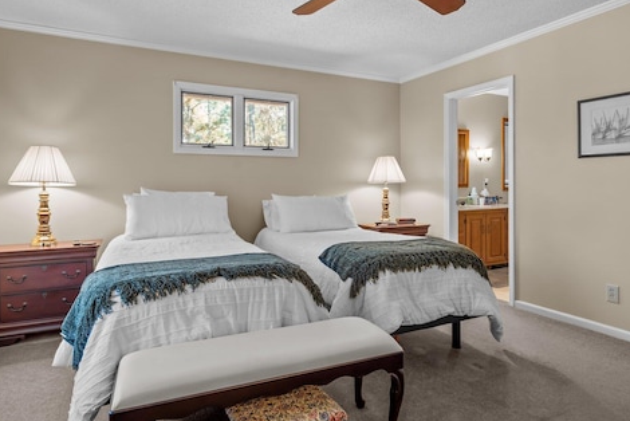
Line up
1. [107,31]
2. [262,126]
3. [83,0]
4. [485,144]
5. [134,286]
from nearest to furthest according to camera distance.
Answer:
[134,286], [83,0], [107,31], [262,126], [485,144]

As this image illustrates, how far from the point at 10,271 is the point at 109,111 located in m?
1.62

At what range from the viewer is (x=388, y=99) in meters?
5.35

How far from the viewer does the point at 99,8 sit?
127 inches

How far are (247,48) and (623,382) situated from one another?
408cm

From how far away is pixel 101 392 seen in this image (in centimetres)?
177

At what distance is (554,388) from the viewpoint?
2.38 meters

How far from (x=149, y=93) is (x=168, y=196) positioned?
1.11m

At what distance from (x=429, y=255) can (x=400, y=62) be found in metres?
2.77

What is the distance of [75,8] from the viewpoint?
3.24 metres

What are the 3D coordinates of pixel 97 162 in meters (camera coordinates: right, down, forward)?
(-2.04, -0.45, 3.86)

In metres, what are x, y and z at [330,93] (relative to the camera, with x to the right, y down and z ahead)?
(0.19, -1.45, 4.97)

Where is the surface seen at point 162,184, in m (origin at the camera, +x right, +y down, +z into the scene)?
(-1.53, -0.27, 4.13)

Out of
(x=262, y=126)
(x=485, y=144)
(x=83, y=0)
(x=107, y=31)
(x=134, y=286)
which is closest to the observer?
(x=134, y=286)

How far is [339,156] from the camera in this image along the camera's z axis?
16.5ft

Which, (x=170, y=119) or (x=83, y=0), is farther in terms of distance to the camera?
(x=170, y=119)

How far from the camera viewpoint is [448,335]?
3277 millimetres

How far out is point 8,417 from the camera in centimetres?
219

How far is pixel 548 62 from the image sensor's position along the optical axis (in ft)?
11.6

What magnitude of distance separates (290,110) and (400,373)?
3.53 meters

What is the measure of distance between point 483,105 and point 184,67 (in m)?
4.27

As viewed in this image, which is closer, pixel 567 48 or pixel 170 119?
pixel 567 48

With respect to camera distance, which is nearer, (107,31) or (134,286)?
(134,286)
